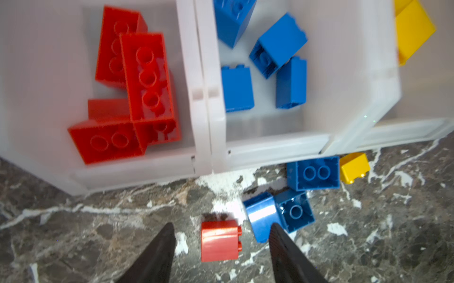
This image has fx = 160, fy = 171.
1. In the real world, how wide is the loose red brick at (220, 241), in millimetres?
39 millimetres.
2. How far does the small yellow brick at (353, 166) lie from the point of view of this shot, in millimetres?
176 millimetres.
